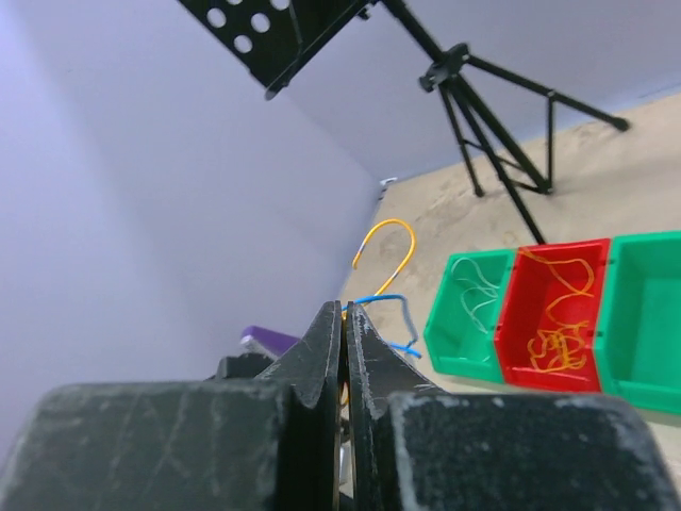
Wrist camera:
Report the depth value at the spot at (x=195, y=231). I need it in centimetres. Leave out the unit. 88.2
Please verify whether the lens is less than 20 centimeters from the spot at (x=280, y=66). no
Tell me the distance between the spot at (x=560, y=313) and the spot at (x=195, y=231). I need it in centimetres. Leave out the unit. 70.2
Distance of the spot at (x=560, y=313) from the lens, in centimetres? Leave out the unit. 56.2
